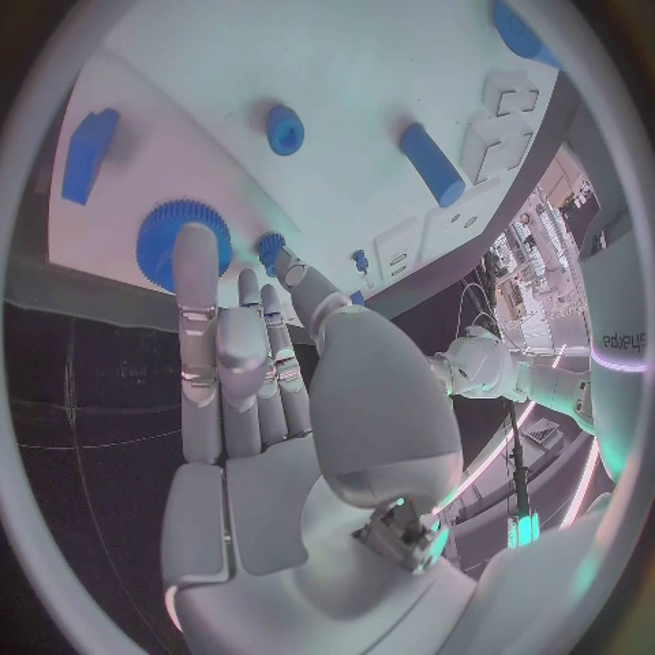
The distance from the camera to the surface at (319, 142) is 7.1 centimetres.
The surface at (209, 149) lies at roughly 6.0 centimetres from the camera.
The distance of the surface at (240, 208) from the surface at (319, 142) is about 5.7 centimetres.
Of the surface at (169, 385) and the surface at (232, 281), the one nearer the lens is the surface at (232, 281).
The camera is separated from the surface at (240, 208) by 9.8 centimetres.
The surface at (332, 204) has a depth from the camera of 11.2 centimetres.
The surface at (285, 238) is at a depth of 13.7 centimetres.
